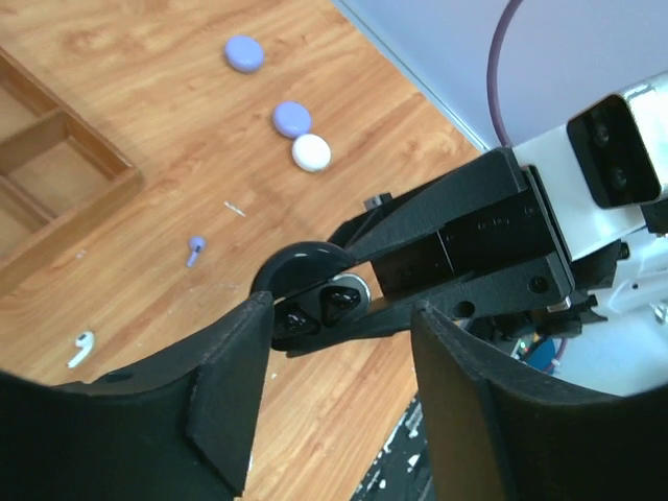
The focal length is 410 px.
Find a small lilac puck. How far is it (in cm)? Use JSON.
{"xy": [290, 115], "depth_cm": 51.1}
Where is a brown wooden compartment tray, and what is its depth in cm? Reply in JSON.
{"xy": [66, 180], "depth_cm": 39.5}
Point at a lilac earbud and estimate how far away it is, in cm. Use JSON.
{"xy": [195, 244], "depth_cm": 41.8}
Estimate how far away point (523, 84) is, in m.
0.65
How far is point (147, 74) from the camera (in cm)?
47.3
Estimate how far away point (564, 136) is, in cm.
17.6
